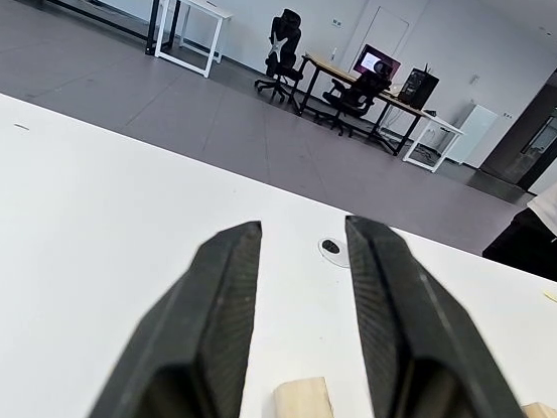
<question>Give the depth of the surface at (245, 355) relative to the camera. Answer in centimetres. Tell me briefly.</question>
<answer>From the lens, the surface at (245, 355) is about 7.4cm away.</answer>
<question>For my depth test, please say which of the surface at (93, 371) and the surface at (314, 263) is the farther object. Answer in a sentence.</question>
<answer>Measured from the camera, the farther of the surface at (93, 371) and the surface at (314, 263) is the surface at (314, 263).</answer>
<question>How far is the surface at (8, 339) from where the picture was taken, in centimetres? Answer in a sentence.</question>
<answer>In camera coordinates, the surface at (8, 339) has a depth of 19.8cm.</answer>
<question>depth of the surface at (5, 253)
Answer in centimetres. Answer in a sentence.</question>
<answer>The surface at (5, 253) has a depth from the camera of 24.7cm.</answer>
